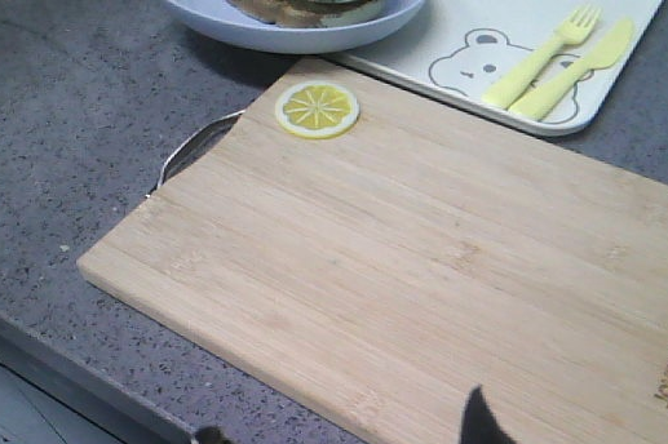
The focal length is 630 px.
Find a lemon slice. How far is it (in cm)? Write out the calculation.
Pixel: (317, 109)
Endpoints: (275, 109), (358, 109)
Size in the image = 358 − 275 = 83 px
Actual size ≈ 5.6 cm
Depth = focal length × actual size / size in the image = 630 × 5.6 / 83 = 42.5 cm
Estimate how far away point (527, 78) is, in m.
0.470
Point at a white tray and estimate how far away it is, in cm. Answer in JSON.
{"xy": [458, 45], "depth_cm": 50.7}
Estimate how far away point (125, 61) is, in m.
0.499
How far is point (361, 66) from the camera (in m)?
0.472
